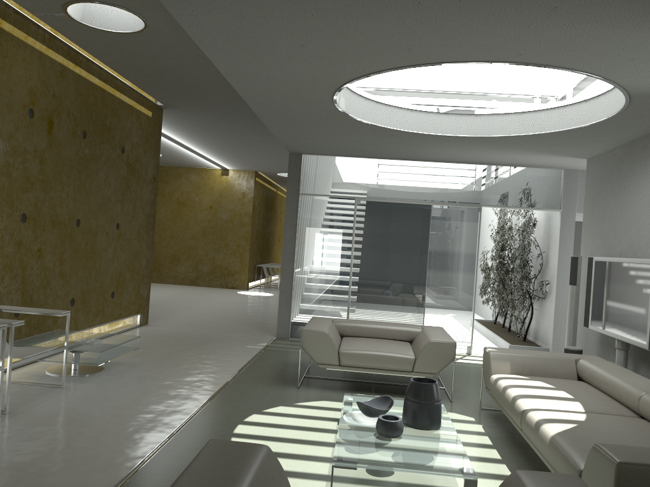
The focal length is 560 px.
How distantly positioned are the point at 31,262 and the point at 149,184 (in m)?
2.98

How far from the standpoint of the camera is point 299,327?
8174 mm

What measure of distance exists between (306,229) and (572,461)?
5709mm

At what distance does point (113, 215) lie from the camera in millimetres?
7220

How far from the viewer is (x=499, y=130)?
6042mm

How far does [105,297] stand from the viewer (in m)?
7.15

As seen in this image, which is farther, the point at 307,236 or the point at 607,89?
the point at 307,236

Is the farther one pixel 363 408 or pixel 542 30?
pixel 363 408

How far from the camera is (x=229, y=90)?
726 centimetres

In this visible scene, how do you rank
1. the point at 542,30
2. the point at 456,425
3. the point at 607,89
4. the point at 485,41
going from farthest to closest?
the point at 607,89, the point at 456,425, the point at 485,41, the point at 542,30

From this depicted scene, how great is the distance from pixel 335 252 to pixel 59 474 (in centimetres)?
537

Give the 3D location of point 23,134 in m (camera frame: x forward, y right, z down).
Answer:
(5.26, -2.82, -1.02)

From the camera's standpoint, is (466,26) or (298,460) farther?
(298,460)

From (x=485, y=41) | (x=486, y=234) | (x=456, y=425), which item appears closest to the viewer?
(x=485, y=41)

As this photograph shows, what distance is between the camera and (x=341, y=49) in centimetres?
375

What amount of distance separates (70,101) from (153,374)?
3036 millimetres

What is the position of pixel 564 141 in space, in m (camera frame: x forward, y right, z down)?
(6.13, 2.61, -1.11)

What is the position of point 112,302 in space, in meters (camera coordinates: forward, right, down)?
(7.33, -2.77, 0.77)

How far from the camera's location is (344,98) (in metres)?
5.42

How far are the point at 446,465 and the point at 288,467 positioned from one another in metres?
0.98

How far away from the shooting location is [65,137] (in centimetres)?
597

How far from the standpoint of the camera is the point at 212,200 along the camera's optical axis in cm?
1558

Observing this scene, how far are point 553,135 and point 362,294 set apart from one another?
135 inches
